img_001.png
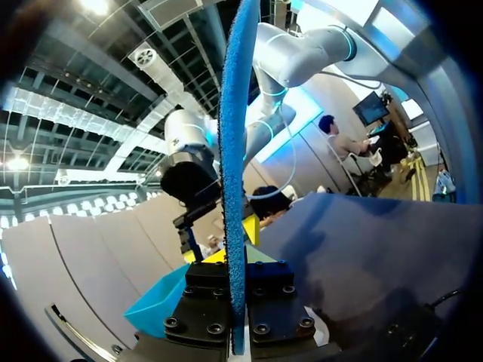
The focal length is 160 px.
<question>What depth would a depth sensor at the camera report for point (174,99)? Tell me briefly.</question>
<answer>Estimated at 5.29 m.</answer>
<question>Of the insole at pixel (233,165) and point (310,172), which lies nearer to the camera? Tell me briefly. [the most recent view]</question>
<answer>The insole at pixel (233,165), it seems.</answer>
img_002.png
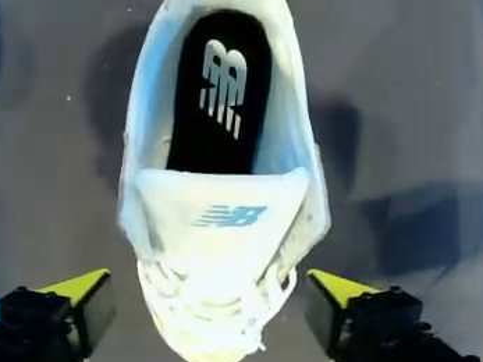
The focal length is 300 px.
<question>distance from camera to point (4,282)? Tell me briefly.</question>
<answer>That's 0.23 m.</answer>
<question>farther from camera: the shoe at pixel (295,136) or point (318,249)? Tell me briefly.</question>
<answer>Point (318,249), by depth.</answer>
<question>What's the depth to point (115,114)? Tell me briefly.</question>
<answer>It's roughly 0.21 m from the lens.</answer>
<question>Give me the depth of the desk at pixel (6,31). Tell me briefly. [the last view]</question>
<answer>The depth is 0.18 m.</answer>
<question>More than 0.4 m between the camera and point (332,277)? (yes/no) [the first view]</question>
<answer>No.</answer>
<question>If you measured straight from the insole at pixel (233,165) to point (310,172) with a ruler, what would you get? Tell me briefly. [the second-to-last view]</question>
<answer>Close to 2.17 m.</answer>
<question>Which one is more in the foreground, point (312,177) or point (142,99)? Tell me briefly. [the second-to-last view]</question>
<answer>Point (312,177).</answer>
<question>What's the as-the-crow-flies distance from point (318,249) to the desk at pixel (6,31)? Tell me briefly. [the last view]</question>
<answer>roughly 0.35 m</answer>
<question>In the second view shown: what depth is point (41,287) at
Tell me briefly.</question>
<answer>Point (41,287) sits about 0.24 m away.</answer>
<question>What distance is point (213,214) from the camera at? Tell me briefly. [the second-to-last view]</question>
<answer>Close to 2.49 m.</answer>
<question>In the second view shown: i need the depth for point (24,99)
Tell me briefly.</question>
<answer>0.20 m or so.</answer>
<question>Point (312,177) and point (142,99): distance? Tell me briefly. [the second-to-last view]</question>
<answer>About 6.83 m.</answer>
